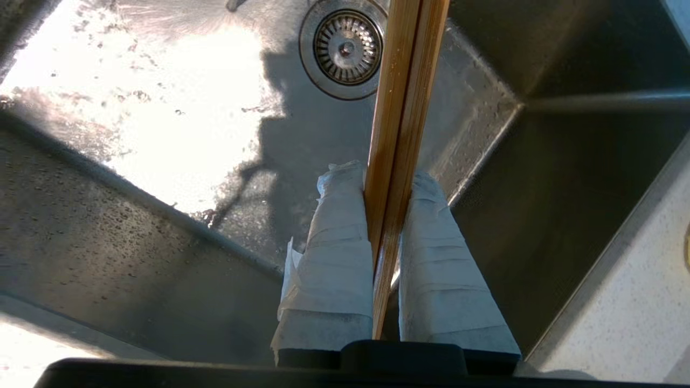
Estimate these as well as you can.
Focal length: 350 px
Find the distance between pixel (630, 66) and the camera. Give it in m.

Depth: 0.347 metres.

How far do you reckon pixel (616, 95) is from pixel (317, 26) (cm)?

Estimated: 34.9 centimetres.

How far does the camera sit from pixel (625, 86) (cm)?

It's about 36.2 centimetres away.

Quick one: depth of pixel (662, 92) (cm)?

About 33.8 centimetres.

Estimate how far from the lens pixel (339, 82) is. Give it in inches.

Estimated at 17.5 inches.

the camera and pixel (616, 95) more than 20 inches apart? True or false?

False.

